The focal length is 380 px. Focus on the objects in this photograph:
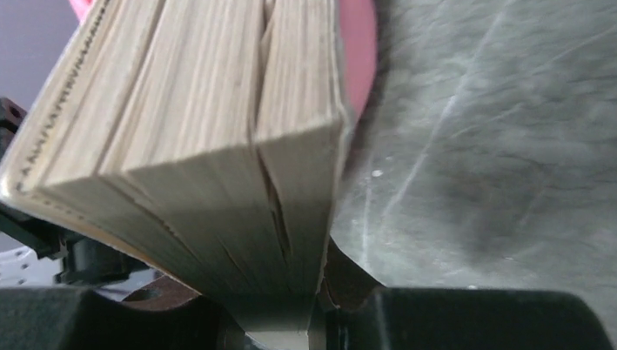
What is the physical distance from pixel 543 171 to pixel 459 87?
0.239 ft

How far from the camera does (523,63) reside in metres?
0.222

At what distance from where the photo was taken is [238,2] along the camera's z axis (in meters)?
0.064

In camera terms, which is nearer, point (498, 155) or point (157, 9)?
point (157, 9)

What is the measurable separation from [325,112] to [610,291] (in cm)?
22.3

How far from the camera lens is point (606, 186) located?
0.197m

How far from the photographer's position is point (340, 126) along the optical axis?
0.049 m

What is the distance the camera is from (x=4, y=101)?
0.224 meters

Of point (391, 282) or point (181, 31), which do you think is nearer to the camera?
point (181, 31)

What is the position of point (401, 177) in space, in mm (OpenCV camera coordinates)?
(69, 2, 283)

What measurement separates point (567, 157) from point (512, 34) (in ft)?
0.257

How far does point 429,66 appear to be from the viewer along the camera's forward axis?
26.4 centimetres

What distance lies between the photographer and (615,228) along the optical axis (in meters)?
0.195

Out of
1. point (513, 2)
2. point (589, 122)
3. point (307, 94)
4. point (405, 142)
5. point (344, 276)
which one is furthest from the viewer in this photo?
point (405, 142)

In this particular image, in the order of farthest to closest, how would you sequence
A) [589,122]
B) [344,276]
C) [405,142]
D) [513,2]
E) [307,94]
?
1. [405,142]
2. [513,2]
3. [589,122]
4. [344,276]
5. [307,94]

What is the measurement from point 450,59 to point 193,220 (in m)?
0.239

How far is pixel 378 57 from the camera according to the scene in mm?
294

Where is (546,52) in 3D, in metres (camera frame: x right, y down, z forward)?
(0.132, -0.068, 0.214)

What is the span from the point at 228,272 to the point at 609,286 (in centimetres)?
21.3

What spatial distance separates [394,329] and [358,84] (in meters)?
0.258

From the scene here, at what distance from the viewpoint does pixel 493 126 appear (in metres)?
0.235

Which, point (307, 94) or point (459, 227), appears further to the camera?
point (459, 227)

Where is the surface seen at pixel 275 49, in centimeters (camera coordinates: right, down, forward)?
(-0.5, -1.9, 5.7)
